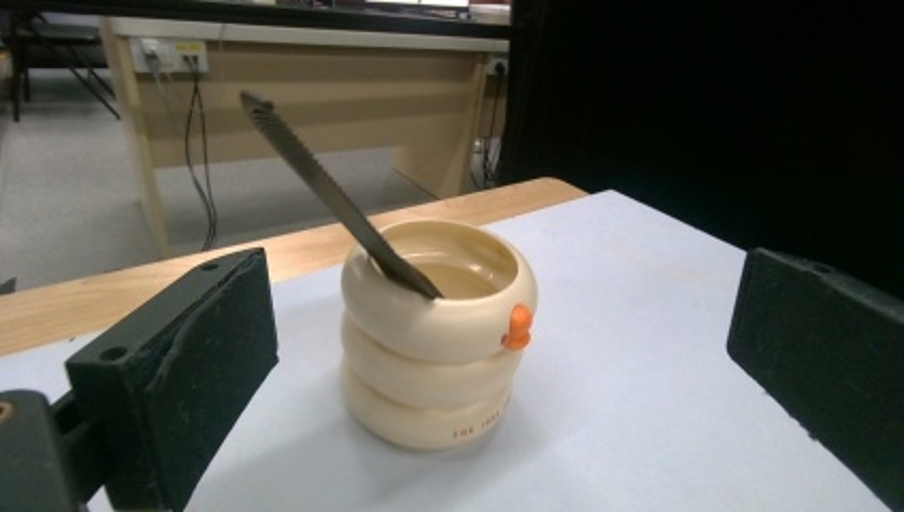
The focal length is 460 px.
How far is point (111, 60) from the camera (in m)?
1.355
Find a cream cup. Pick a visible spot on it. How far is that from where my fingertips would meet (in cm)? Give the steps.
Where the fingertips would meet: at (491, 286), depth ≈ 11.4 cm
Cream cup: at (438, 353), depth ≈ 21.3 cm
Ahead = object depth - fingertip depth = 21.3 - 11.4 = 9.9 cm
Right of the fingertips ≈ -1.6 cm
Down from the fingertips ≈ 3.7 cm
Distance = √(ahead² + right² + down²) = √(9.9² + (-1.6)² + 3.7²) = 10.7 cm
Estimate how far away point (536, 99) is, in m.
1.472
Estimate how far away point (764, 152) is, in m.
1.071
